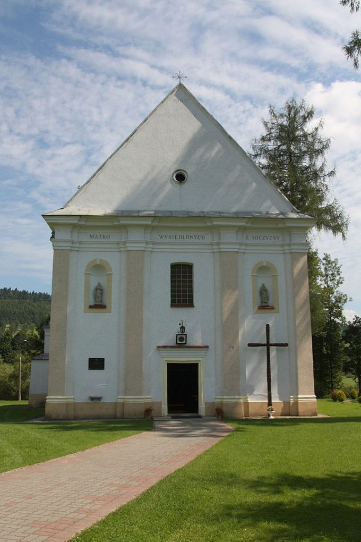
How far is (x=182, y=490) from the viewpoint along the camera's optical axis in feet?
26.4

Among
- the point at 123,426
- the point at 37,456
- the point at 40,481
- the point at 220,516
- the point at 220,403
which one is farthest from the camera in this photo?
the point at 220,403

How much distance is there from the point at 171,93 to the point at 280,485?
19.6 m

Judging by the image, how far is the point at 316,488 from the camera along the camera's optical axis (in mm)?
8211

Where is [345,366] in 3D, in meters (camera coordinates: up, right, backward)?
(-8.68, 14.93, -45.69)

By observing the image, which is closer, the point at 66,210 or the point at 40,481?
the point at 40,481

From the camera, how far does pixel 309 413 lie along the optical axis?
21.0 meters

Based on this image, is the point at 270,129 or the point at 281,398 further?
the point at 270,129

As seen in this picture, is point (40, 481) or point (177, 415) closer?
point (40, 481)

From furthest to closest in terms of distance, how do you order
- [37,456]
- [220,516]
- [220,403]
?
[220,403] → [37,456] → [220,516]

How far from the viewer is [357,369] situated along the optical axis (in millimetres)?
44875

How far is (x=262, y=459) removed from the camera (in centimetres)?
1069

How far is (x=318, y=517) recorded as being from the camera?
664 cm

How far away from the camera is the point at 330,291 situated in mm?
40812

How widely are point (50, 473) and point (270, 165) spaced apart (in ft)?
81.8

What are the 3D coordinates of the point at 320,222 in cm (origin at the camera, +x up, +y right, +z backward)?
(283, 815, -2938)

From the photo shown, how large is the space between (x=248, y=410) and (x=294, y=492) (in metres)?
13.4

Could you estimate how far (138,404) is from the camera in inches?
807

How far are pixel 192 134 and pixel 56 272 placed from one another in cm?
886

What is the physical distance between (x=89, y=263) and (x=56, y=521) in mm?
15957

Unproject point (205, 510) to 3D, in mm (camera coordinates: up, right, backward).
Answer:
(-3292, 346, -6926)

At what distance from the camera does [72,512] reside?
22.6ft

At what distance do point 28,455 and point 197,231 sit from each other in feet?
43.2
